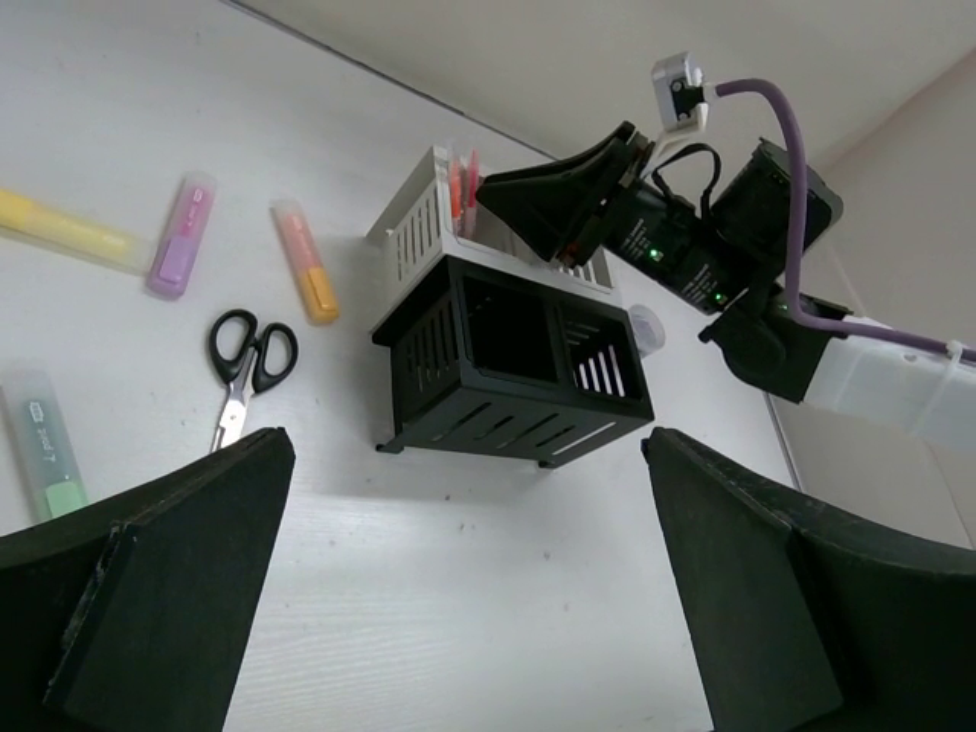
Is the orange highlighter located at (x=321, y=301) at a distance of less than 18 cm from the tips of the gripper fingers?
no
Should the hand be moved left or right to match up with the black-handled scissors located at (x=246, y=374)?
left
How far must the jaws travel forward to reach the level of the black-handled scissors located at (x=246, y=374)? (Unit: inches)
7.6 in
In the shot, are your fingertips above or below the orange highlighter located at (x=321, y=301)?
below
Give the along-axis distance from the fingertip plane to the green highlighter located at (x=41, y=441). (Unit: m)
0.103 m
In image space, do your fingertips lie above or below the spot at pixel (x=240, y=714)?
above
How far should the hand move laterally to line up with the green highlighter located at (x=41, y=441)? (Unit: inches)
left by 9.9 in
